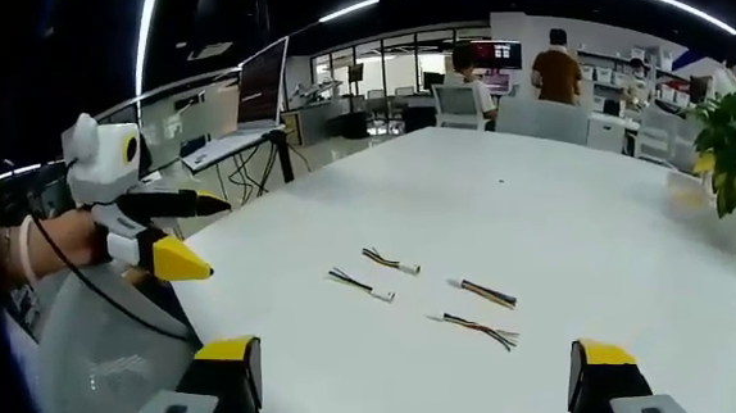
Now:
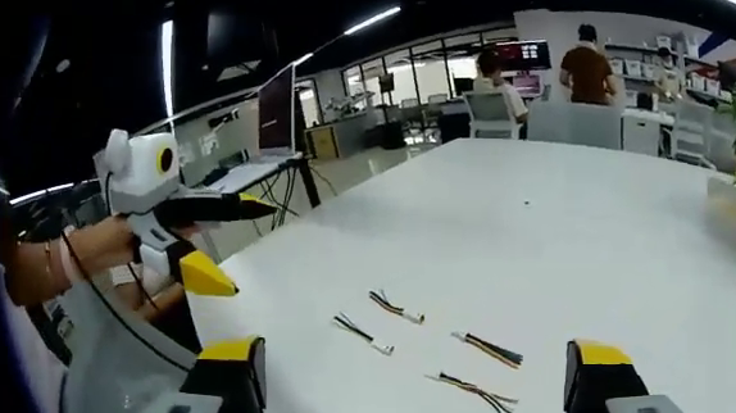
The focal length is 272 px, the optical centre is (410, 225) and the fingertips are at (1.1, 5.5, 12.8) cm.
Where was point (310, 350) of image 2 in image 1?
[308, 303]
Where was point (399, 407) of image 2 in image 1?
[407, 346]
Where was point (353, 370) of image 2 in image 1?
[353, 316]
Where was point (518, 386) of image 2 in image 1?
[517, 324]
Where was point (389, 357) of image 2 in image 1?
[389, 303]
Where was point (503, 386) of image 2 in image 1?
[503, 323]
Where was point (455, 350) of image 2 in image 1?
[453, 295]
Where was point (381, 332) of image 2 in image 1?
[378, 283]
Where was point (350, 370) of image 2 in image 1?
[351, 316]
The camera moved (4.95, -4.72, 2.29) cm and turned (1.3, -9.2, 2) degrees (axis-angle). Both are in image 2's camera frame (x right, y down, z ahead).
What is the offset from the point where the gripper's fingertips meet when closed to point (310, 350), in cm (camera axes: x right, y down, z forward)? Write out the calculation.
Match in image 1: (308, 303)
Lens distortion: too large to triangulate
Depth ≈ 28.0 cm
Right of the camera ≈ -11.8 cm
Down from the camera ≈ 14.8 cm
From the fingertips = (right, down, depth) - fingertips = (-11.8, 14.8, 28.0) - (1.1, 5.5, 12.8) = (-12.9, 9.3, 15.2) cm
Is that point where the fingertips would close? no
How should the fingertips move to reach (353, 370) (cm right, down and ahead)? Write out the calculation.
Match in image 1: (353, 316)
Lens distortion: too large to triangulate
Depth ≈ 25.2 cm
Right of the camera ≈ -6.1 cm
Down from the camera ≈ 15.2 cm
From the fingertips = (right, down, depth) - fingertips = (-6.1, 15.2, 25.2) - (1.1, 5.5, 12.8) = (-7.2, 9.7, 12.4) cm
Is that point where the fingertips would close? no
